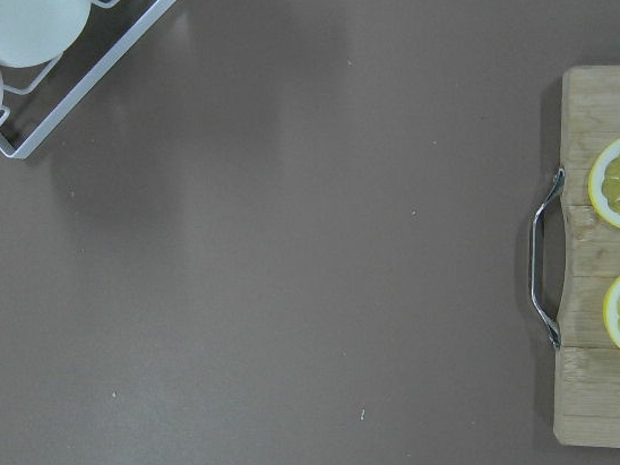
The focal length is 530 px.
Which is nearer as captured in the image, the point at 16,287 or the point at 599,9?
the point at 599,9

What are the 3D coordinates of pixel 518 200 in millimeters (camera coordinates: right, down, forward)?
(135, -21, 337)

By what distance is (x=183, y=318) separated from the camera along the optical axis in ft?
1.251

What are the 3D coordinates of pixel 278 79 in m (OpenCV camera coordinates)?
(-0.021, -0.104, 0.360)

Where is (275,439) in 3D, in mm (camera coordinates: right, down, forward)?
(-24, 147, 374)

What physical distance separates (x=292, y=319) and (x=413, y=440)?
0.117 meters

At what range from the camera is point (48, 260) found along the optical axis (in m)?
0.398

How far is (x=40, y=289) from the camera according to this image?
0.400 meters

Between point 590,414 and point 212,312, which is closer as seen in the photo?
point 590,414

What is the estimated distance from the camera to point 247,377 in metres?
0.375

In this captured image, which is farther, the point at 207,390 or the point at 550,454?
the point at 207,390

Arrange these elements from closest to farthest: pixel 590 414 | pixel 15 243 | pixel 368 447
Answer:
pixel 590 414 → pixel 368 447 → pixel 15 243

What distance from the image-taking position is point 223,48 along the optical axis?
1.201ft

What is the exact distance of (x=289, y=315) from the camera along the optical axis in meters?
0.367

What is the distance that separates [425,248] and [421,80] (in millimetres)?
110

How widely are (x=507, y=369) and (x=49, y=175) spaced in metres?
0.352

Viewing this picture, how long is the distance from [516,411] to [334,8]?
294 mm

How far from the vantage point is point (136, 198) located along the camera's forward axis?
1.257 ft

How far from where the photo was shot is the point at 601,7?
0.322 m

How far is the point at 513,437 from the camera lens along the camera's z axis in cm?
34.5

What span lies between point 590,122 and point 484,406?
0.193m

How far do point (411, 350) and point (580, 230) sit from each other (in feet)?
0.433

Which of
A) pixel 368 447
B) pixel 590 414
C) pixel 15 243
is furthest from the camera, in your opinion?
pixel 15 243
